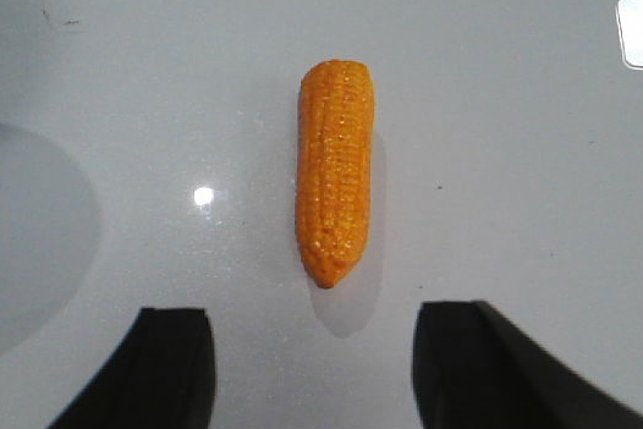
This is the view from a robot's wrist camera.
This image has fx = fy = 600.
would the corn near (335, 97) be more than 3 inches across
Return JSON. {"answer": false}
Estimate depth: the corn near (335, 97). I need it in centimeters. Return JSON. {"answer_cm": 33}
